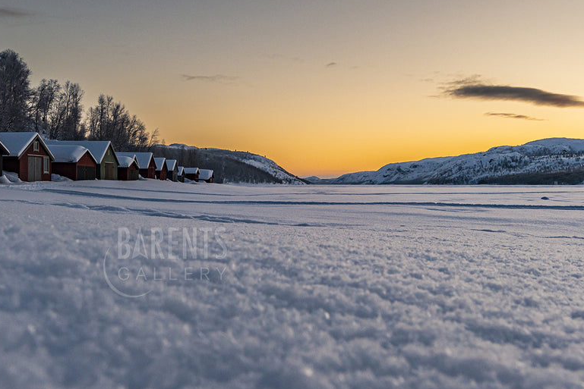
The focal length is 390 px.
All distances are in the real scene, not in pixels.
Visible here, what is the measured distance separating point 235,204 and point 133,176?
36.8 m

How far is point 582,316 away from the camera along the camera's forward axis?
2796 millimetres

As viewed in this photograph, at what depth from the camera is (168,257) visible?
3.71 meters

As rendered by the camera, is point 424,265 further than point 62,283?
Yes

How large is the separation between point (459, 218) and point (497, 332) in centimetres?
1189

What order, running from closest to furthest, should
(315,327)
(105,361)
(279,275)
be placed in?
(105,361), (315,327), (279,275)

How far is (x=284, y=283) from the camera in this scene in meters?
3.21

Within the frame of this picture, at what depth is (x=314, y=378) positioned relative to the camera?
202 cm

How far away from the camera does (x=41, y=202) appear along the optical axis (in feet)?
46.8

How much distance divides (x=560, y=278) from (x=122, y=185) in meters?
40.4

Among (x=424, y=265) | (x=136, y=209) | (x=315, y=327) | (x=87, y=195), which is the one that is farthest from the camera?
(x=87, y=195)

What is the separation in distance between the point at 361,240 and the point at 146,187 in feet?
117

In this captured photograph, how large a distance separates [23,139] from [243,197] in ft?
59.7

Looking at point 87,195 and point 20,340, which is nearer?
point 20,340

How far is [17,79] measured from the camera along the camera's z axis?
6321cm

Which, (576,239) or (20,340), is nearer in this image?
(20,340)

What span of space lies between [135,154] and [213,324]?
56.3 metres

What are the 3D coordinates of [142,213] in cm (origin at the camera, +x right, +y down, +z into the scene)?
(-417, 56, 1129)

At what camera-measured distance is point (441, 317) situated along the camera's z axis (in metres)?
2.71

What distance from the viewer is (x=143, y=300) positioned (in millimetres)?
2734

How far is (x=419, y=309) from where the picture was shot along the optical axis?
2.83 metres

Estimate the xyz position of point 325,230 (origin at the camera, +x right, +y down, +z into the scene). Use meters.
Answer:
(0.61, 0.66, 6.95)

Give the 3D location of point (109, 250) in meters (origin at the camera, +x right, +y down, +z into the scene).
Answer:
(-1.65, 0.52, 3.67)
